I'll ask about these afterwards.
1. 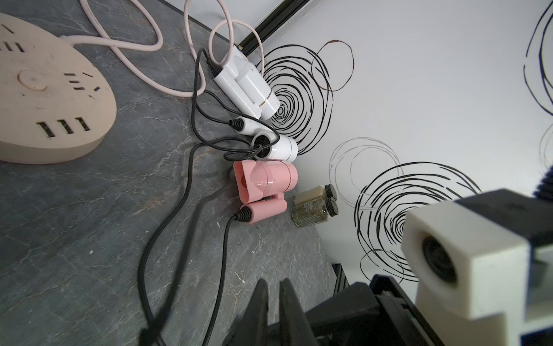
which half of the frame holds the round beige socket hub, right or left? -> left
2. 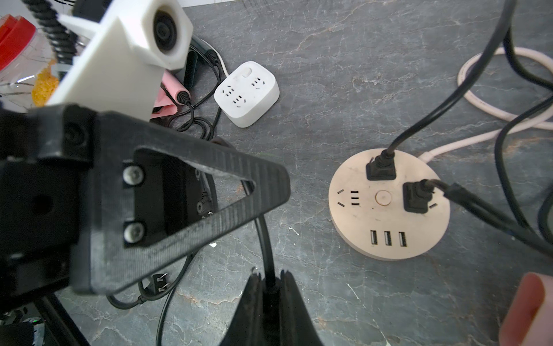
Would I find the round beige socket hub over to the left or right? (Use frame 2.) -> right
